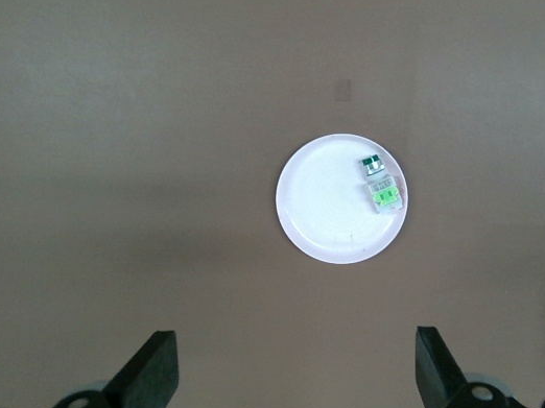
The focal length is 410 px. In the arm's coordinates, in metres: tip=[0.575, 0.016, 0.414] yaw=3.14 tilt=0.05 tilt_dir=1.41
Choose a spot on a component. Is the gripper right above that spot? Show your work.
Component: at (381, 185)
Where the gripper would land: (320, 187)
Error right in the image: about 0.083 m
Error up in the image: about 0.005 m
Image right, in the arm's axes = (cos(yaw), sin(yaw)) = (cos(3.14), sin(3.14)) = (-1.000, 0.002)
Image up, in the arm's axes = (-sin(yaw), cos(yaw)) = (-0.002, -1.000)
Move = error right * image right + error up * image up = 0.083 * (-1.000, 0.002) + 0.005 * (-0.002, -1.000) = (-0.083, -0.005) m
Target = tip + move = (0.575, 0.016) + (-0.083, -0.005) = (0.492, 0.011) m
Distance to move = sqrt((-0.083)^2 + (-0.005)^2) = 0.083 m
Lined up (within 0.02 m)? 0.083 >= 0.02, so no
